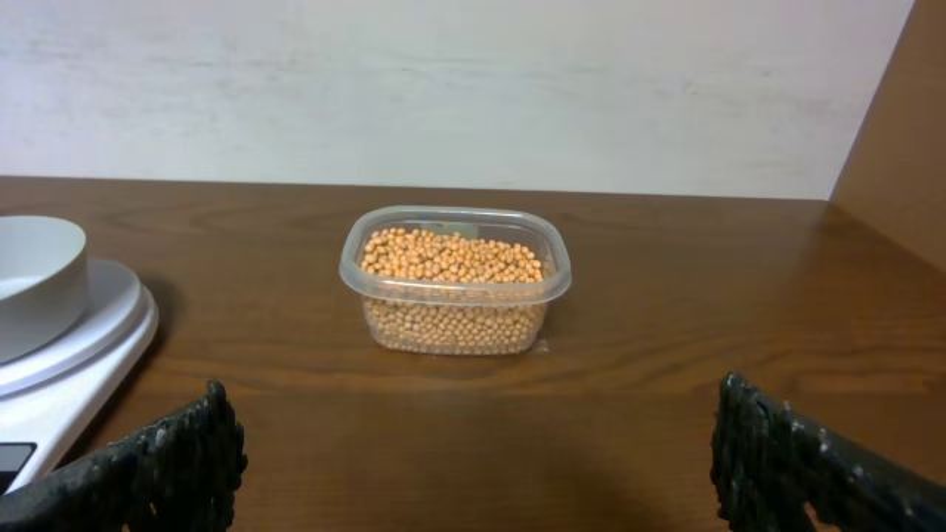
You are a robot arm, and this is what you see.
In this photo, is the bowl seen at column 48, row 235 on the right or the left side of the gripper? left
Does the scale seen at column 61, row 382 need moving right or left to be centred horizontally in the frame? right
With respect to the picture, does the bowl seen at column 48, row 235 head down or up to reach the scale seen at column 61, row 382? down
